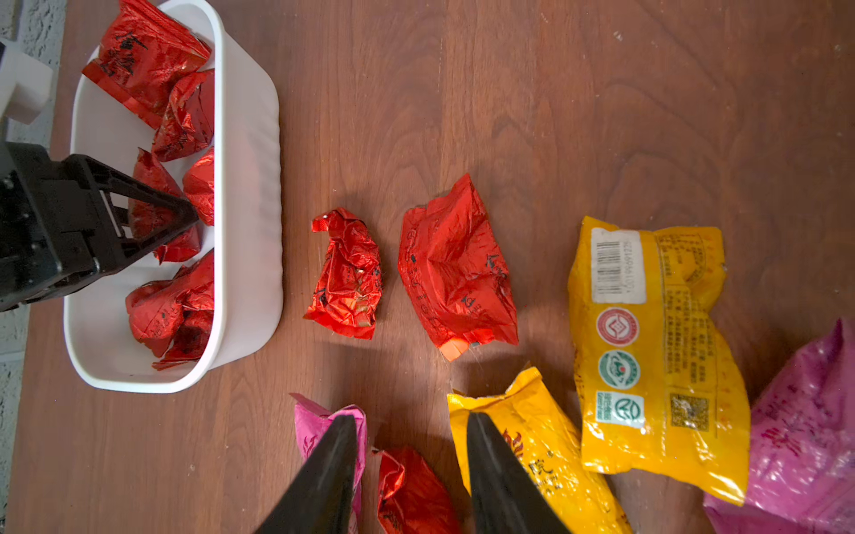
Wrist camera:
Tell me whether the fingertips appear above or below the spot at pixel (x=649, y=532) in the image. Above
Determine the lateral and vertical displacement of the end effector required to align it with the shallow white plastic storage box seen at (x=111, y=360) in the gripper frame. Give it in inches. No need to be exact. 9 in to the left, 3 in down
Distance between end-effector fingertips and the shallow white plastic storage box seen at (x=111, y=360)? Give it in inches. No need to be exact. 10 in
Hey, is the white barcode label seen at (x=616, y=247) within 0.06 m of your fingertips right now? No
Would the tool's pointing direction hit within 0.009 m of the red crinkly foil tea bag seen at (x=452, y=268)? No
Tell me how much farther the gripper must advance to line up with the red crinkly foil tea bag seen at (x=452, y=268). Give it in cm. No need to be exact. 9 cm
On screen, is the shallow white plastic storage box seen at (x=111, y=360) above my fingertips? Yes
